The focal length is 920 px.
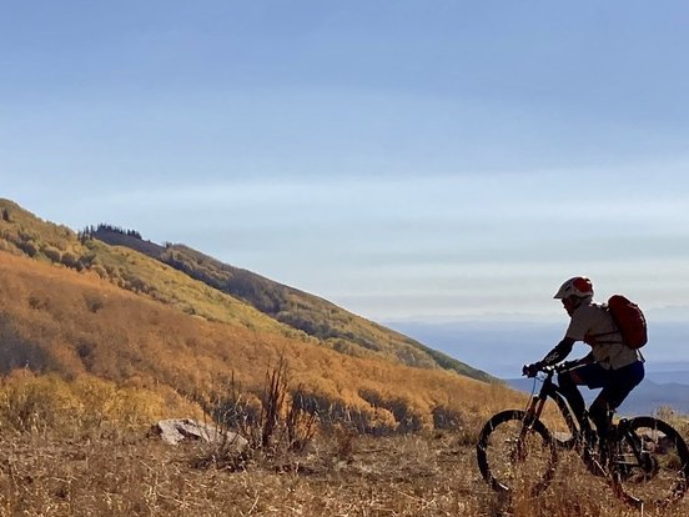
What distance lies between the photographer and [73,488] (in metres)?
7.40

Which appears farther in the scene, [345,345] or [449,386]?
[345,345]

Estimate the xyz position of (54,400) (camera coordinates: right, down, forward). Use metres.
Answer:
(-4.80, 2.34, 15.33)

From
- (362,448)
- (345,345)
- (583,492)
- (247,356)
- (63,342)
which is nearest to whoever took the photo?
(583,492)

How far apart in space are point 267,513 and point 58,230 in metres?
58.4

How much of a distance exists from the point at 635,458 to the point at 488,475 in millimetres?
1241

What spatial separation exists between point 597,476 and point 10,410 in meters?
8.27

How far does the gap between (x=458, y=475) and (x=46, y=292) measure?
24.7 metres

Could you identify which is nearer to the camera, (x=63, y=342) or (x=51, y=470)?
(x=51, y=470)

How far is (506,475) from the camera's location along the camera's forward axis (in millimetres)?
7762

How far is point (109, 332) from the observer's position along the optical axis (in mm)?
29534

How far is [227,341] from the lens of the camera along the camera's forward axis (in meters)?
33.8

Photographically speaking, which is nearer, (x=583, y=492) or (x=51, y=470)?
(x=583, y=492)

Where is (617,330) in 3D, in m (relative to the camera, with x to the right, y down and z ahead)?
(2.29, 0.60, 7.73)

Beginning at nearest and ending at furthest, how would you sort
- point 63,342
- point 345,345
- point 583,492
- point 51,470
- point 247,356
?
point 583,492
point 51,470
point 63,342
point 247,356
point 345,345

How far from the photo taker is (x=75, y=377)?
24478 millimetres

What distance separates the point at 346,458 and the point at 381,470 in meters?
0.86

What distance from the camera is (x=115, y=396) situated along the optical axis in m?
19.2

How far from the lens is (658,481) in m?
7.89

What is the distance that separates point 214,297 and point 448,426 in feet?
149

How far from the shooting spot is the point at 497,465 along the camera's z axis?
8.03 metres

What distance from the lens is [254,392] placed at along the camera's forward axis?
26332 mm

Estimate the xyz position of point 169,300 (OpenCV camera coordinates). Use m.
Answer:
(-9.53, 2.27, 50.15)
